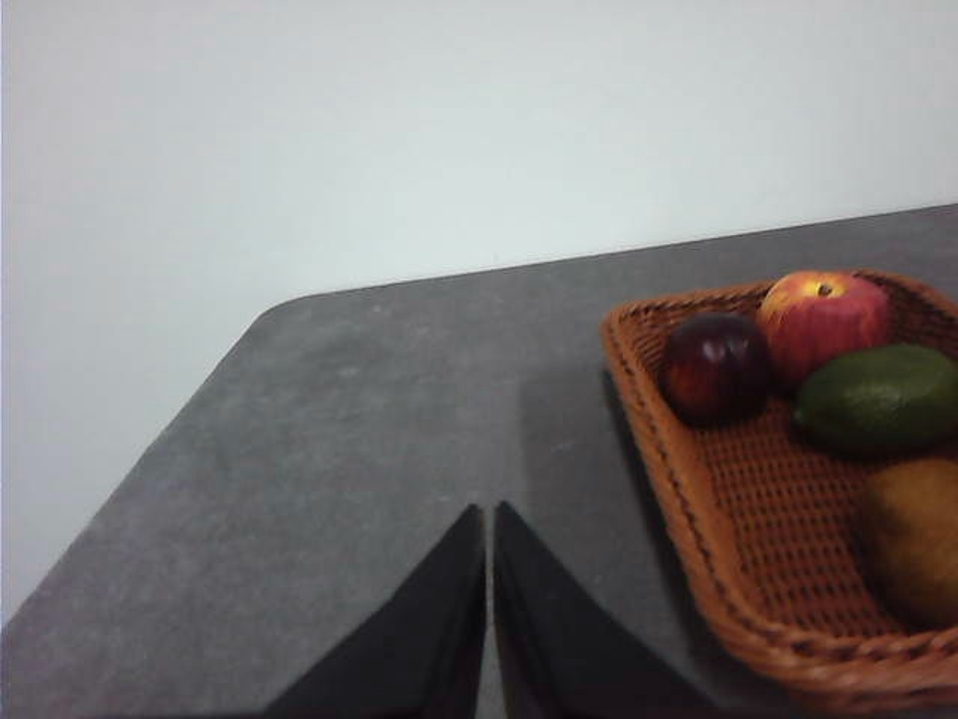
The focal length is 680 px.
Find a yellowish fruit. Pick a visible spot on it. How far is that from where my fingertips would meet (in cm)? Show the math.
Where the fingertips would meet: at (495, 524), depth: about 12.3 cm
Yellowish fruit: at (912, 537), depth: about 25.0 cm
Forward = object depth - fingertip depth = 25.0 - 12.3 = 12.7 cm
Right of the fingertips: about 15.3 cm
Down from the fingertips: about 3.5 cm
Straight-line distance = sqrt(forward^2 + right^2 + down^2) = sqrt(12.7^2 + 15.3^2 + 3.5^2) = 20.2 cm
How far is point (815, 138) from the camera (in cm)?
69.7
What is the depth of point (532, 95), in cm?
67.2
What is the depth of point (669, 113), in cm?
68.1
